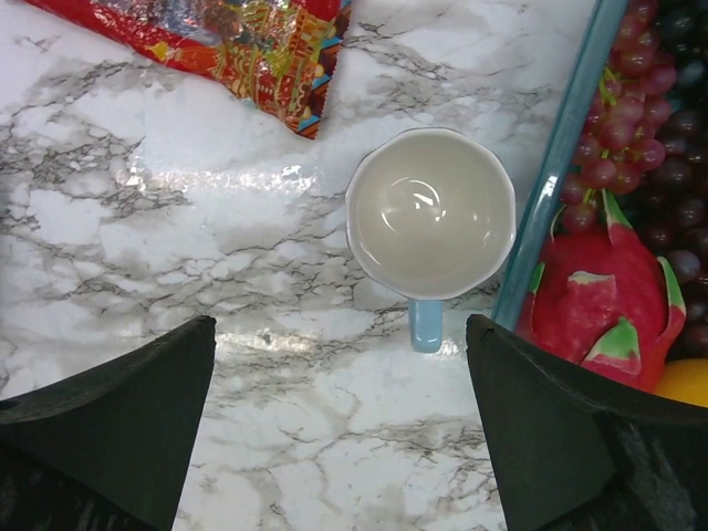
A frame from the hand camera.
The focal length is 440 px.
1. I'd like the distance from the camera to the point at (340,314).
13.1 inches
2. Ranking the point at (643,205) and the point at (405,406) by distance from the camera, which comes out farther?
the point at (405,406)
3. What depth would a depth sensor at the camera report for the point at (668,371)?
10.4 inches
4. Is the point at (444,72) more than 16 inches from where the picture was taken? Answer yes or no.
no
5. What depth does the camera see the point at (276,219) at?
12.7 inches
6. How far away from the viewer does the point at (316,153) sit?
12.4 inches
